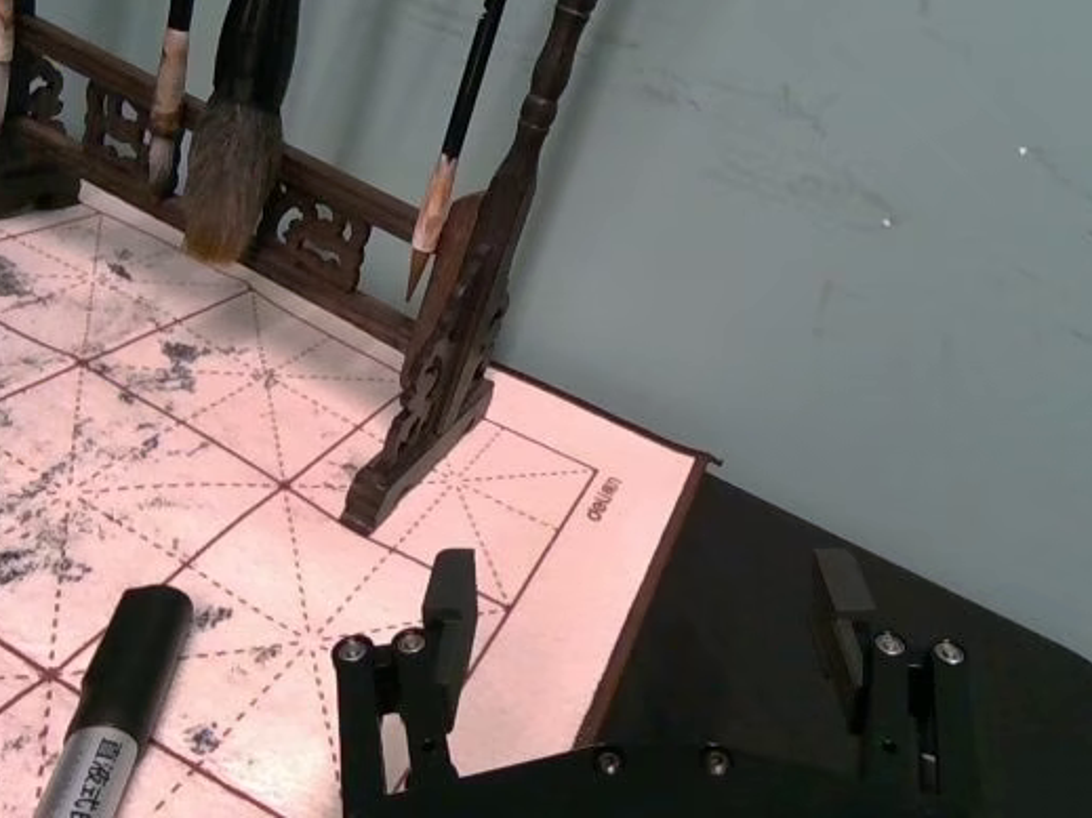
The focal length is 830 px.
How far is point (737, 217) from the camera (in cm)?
39.5
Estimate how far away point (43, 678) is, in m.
0.229
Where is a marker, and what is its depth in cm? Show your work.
Location: (131, 669)
Edges: (82, 694), (155, 721)
Size in the image = sqrt((155 - 82)^2 + (721 - 694)^2) = 78 px
Physical size ≈ 2.0 cm
Depth = focal length * physical size / size in the image = 830 * 2.0 / 78 = 21.3 cm
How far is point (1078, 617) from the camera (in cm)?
41.1
